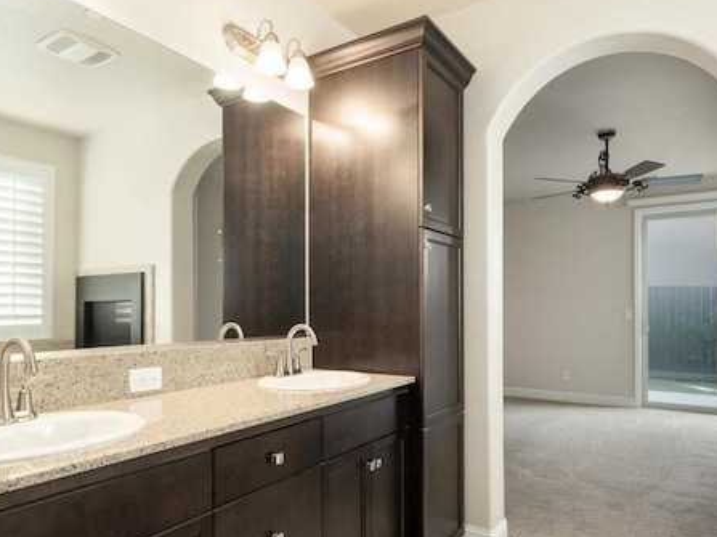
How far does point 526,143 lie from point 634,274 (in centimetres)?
261

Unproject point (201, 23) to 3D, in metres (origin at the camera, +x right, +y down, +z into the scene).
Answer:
(-0.63, -0.99, 2.12)

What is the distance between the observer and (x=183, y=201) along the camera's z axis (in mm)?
2097

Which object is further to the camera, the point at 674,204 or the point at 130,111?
the point at 674,204

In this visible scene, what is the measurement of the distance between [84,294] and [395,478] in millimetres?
1399

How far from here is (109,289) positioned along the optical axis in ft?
5.95

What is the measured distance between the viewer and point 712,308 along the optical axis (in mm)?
5666

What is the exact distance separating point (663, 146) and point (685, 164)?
2.50 ft

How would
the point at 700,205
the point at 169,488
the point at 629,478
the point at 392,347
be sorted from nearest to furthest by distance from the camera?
1. the point at 169,488
2. the point at 392,347
3. the point at 629,478
4. the point at 700,205

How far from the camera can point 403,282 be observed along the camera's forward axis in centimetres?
225

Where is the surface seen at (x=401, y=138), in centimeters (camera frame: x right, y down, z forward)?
(20, -58, 231)

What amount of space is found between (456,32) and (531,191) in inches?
162

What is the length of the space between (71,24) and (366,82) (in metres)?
1.22

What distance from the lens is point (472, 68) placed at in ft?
8.53

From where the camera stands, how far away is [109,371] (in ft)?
5.57

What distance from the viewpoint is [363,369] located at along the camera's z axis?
7.75ft

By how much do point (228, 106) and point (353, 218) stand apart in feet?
2.42

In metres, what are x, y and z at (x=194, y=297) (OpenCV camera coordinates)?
(-0.67, 0.12, 2.09)

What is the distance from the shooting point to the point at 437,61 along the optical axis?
2.39 meters

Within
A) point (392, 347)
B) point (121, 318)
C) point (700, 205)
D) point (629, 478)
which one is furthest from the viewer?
point (700, 205)

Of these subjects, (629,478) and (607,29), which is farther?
(629,478)

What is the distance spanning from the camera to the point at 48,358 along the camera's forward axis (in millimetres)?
1552

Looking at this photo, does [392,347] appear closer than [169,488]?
No
